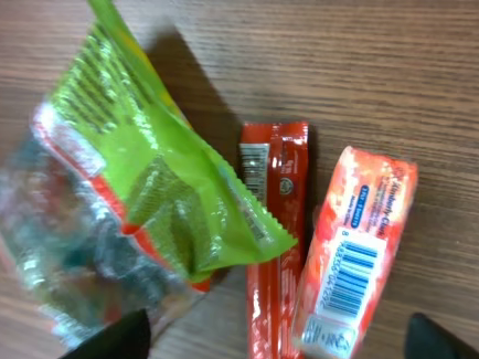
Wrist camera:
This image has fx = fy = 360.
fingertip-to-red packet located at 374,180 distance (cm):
5.5
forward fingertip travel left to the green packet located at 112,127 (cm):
9.5
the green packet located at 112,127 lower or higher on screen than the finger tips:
higher
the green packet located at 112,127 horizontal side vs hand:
left
